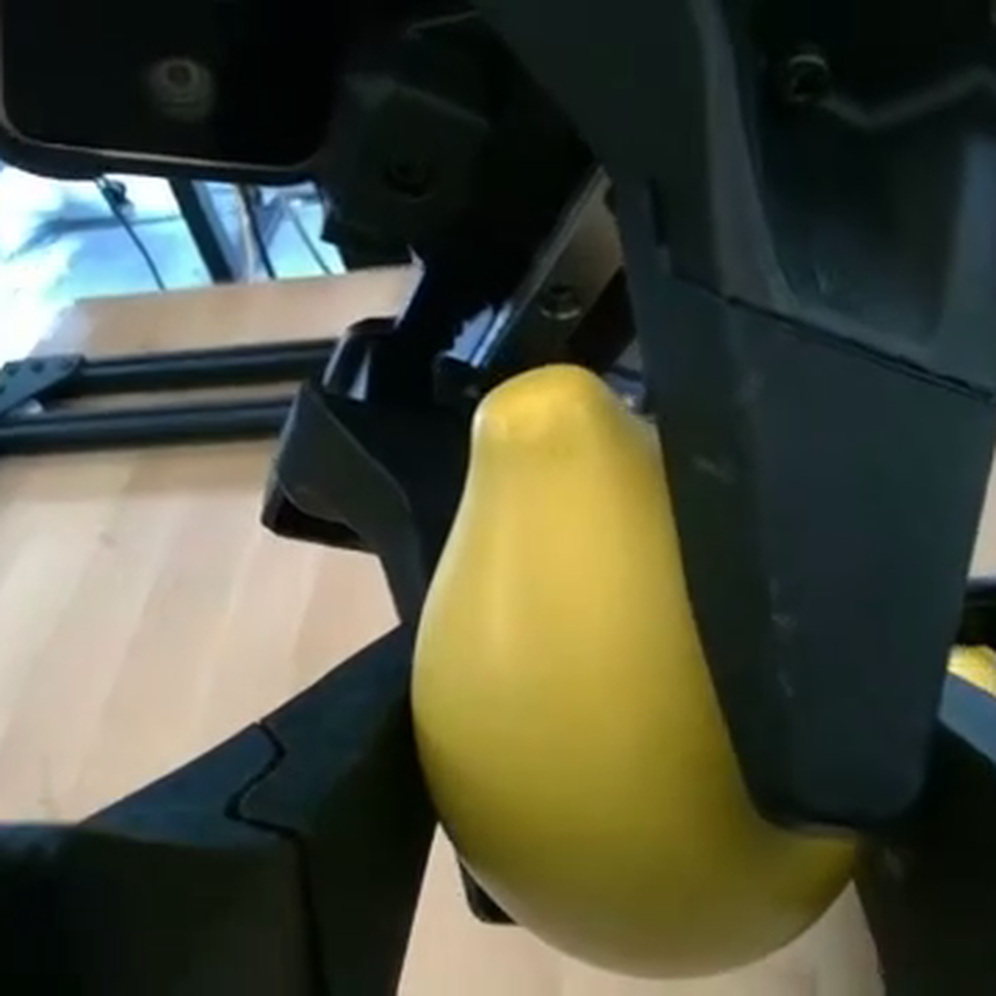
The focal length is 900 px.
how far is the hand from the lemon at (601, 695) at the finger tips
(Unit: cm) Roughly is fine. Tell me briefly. The distance from the fingertips to the lemon at (601, 695) is 4 centimeters.
